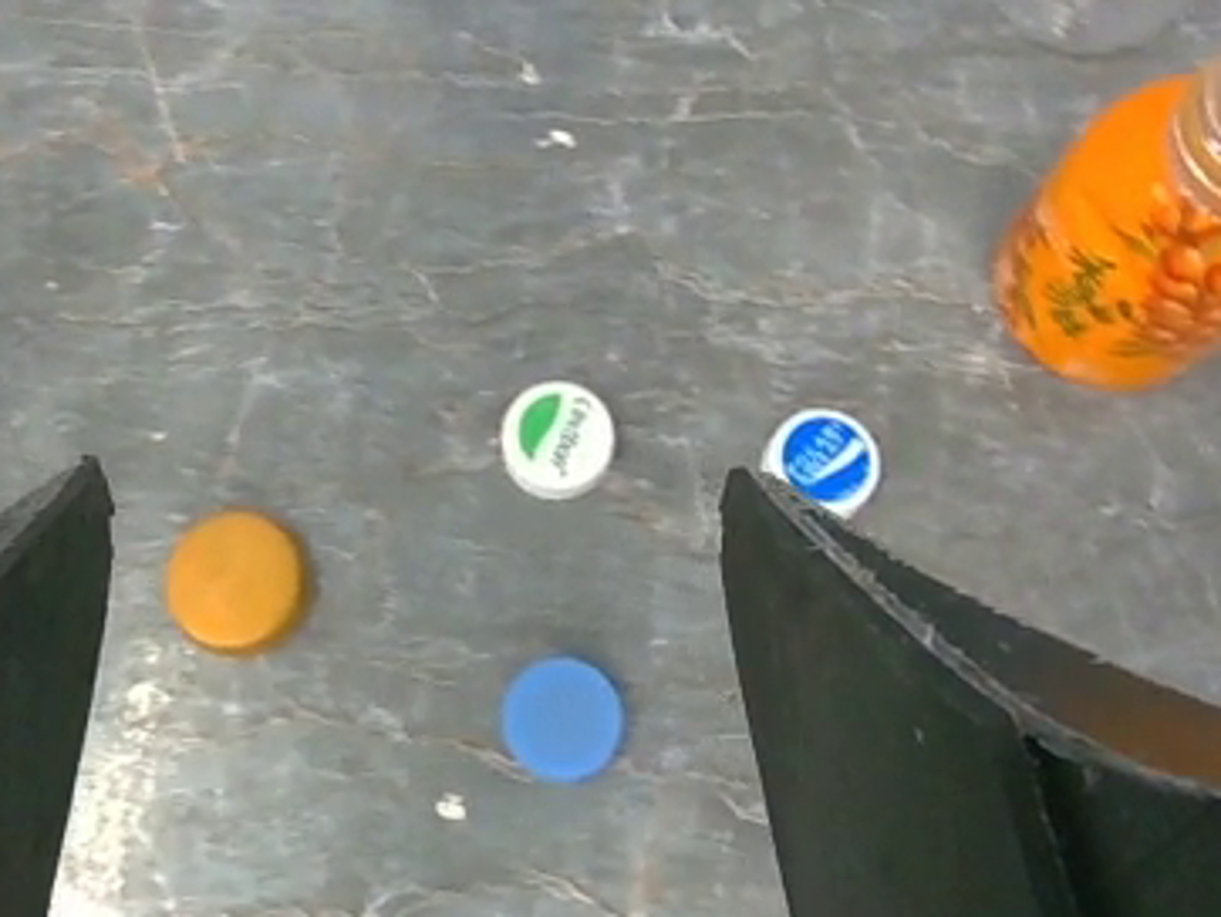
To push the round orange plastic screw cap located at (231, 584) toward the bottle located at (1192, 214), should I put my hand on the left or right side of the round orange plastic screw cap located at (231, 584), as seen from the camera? left
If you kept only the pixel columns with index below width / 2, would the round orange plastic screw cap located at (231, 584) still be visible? yes
